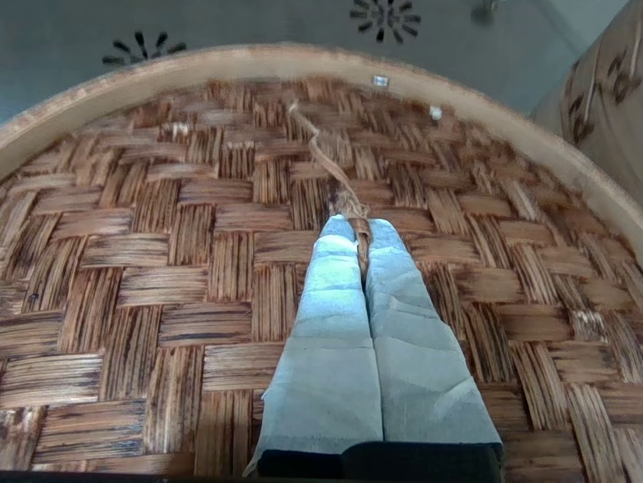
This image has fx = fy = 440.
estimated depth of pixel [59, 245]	13.8 centimetres.
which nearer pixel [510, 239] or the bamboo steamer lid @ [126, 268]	The bamboo steamer lid @ [126, 268].
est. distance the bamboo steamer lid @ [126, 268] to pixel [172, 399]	4.6 centimetres.
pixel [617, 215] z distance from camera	17.0 centimetres.
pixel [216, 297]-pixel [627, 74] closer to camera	Pixel [216, 297].
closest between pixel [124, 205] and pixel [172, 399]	Pixel [172, 399].
